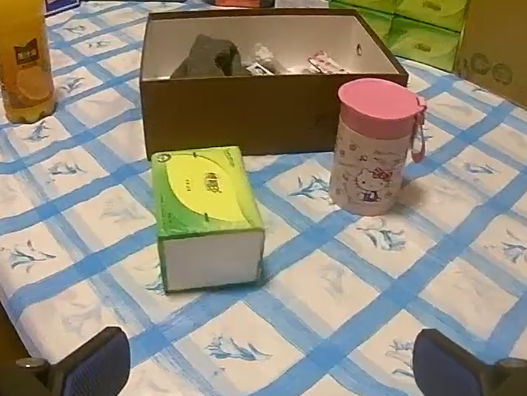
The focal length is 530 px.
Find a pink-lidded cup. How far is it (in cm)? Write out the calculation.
Pixel: (372, 144)
Endpoints: (371, 216), (383, 80)
Apparent span = √((383 - 371)² + (216 - 80)²) = 137 px
Physical span ≈ 15.9 cm
Depth = focal length × physical span / apparent span = 530 × 15.9 / 137 = 61.5 cm
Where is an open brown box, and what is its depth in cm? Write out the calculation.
Pixel: (265, 81)
Endpoints: (139, 85), (408, 77)
Apparent span = √((408 - 139)² + (85 - 77)²) = 269 px
Physical span ≈ 33.9 cm
Depth = focal length × physical span / apparent span = 530 × 33.9 / 269 = 66.8 cm
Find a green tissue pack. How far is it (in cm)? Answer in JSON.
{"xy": [209, 215], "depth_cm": 48.6}
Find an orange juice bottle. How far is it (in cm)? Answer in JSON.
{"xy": [21, 40], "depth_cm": 67.7}
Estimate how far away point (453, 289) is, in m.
0.538
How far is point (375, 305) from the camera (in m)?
0.518
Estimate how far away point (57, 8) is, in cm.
110.2
